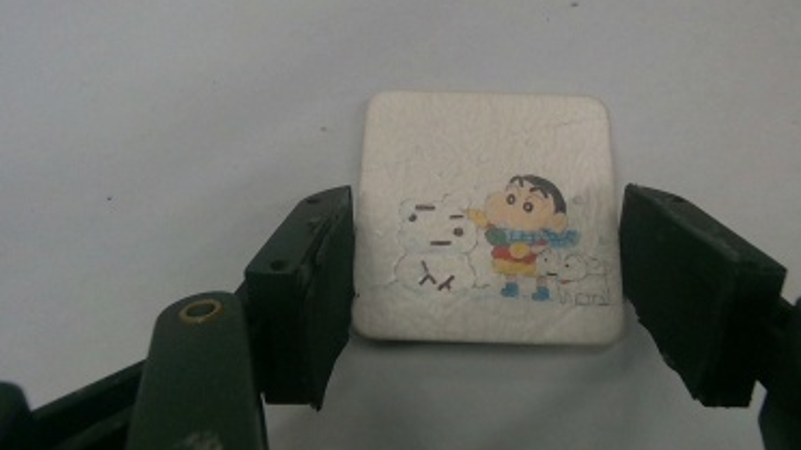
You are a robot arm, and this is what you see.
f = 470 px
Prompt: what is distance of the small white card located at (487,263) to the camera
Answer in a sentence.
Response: The range from the camera to the small white card located at (487,263) is 0.089 metres.

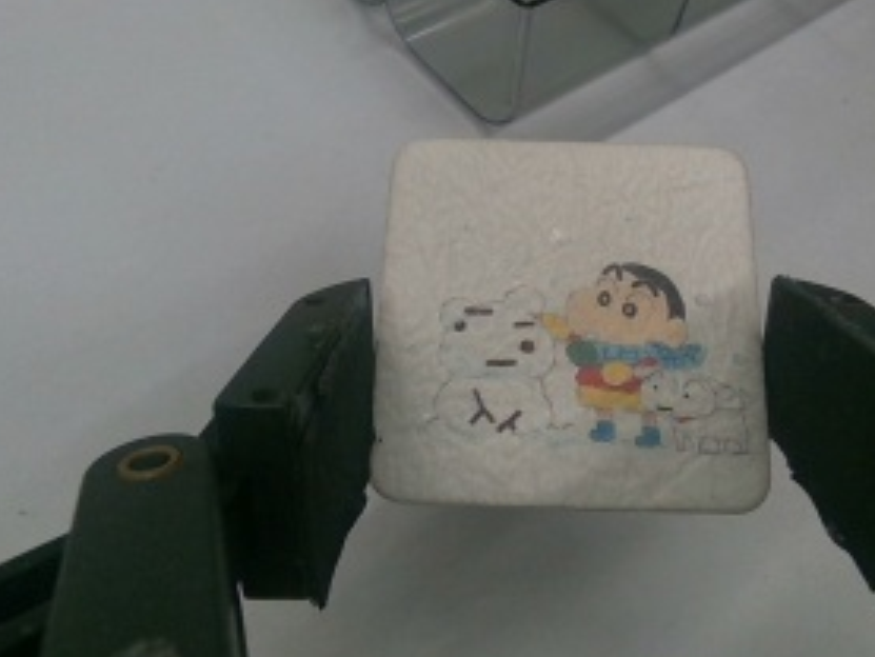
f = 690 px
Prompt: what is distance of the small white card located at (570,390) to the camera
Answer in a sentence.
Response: The range from the camera to the small white card located at (570,390) is 0.089 metres.

